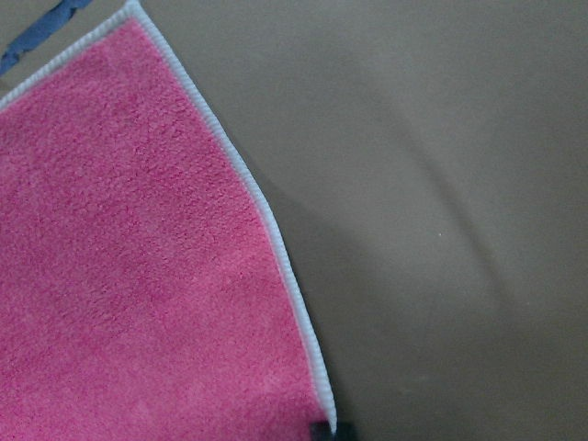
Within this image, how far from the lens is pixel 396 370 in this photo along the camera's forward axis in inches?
8.72

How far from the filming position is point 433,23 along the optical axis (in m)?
0.201

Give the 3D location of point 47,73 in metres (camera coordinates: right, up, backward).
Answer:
(-0.128, 0.076, -0.219)

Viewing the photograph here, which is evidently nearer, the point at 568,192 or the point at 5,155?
the point at 568,192

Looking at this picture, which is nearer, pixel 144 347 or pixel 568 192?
pixel 568 192

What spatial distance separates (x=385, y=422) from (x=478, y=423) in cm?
4.8

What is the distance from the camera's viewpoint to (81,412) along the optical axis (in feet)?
0.783

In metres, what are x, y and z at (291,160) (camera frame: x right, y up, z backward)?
(-0.002, 0.030, -0.214)

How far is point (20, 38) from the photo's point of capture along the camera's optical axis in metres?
0.220

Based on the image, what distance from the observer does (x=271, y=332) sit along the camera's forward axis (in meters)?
0.224

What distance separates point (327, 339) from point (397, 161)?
0.323 feet

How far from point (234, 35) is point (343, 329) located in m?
0.159

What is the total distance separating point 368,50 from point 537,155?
9.6 centimetres

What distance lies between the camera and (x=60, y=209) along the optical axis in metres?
0.225

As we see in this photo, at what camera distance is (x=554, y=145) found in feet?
0.665

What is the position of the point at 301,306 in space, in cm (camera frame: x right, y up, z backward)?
(0.3, -4.5, -22.0)

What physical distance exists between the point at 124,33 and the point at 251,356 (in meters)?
0.178

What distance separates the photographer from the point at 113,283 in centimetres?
22.8

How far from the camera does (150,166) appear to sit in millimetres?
219

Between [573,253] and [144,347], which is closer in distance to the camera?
[573,253]

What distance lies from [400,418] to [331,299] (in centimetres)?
7.3
